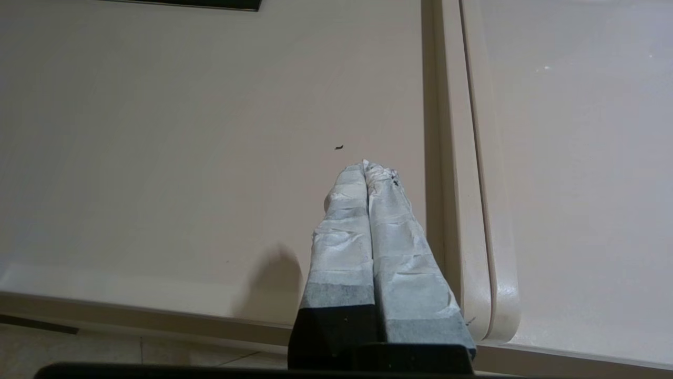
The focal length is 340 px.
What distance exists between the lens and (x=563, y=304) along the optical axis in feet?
0.674

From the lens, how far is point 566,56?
0.295 m

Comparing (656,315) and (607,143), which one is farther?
(607,143)

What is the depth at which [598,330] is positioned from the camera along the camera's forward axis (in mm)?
199

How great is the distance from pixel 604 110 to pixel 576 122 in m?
0.031

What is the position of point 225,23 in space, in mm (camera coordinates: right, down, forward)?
(-102, -152, 306)

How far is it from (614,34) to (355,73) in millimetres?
246

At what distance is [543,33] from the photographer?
1.003 ft

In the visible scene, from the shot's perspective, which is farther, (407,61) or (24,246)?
(407,61)

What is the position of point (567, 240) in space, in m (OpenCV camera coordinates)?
(0.152, 0.033, 0.223)

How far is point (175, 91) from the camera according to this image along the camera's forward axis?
0.894ft

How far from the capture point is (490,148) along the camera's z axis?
0.743ft

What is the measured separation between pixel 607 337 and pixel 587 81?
0.205m

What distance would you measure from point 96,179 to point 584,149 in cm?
35.7

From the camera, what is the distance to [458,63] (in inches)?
10.58

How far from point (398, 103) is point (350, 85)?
42 mm

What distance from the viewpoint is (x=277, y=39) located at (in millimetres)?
298

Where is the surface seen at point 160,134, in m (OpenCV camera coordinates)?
(-0.134, -0.043, 0.254)

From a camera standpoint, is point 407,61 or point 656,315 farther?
point 407,61

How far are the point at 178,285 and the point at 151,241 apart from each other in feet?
0.115

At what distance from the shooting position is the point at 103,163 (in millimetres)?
242
